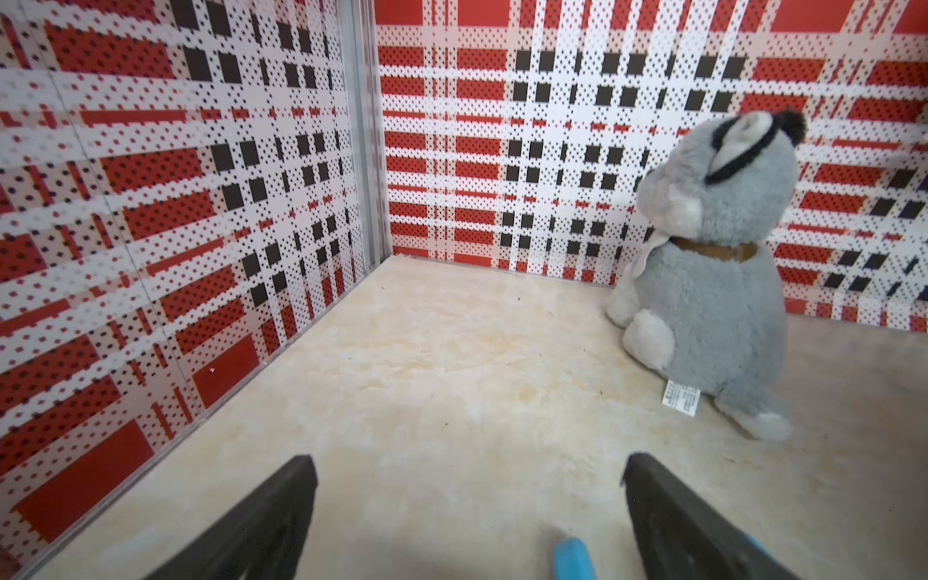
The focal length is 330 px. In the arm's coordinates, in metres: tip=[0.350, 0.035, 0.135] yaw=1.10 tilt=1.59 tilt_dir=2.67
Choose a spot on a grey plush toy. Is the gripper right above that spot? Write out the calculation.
Grey plush toy: at (697, 297)
Going straight down, the gripper lands: below the picture
Offset right in the picture ~ 0.204 m
Offset up in the picture ~ 0.192 m
Picture right, in the arm's axes = (cos(yaw), sin(yaw)) = (cos(1.10), sin(1.10)) = (0.454, 0.891)
Picture up, in the arm's axes = (-sin(yaw), cos(yaw)) = (-0.891, 0.454)
Move = offset right * picture right + offset up * picture up = 0.204 * (0.454, 0.891) + 0.192 * (-0.891, 0.454) = (-0.078, 0.269) m
Target = tip + move = (0.350, 0.035) + (-0.078, 0.269) = (0.272, 0.304) m
Length of the move = sqrt((-0.078)**2 + 0.269**2) = 0.280 m
Lined up (within 0.02 m)? 0.280 >= 0.02, so no
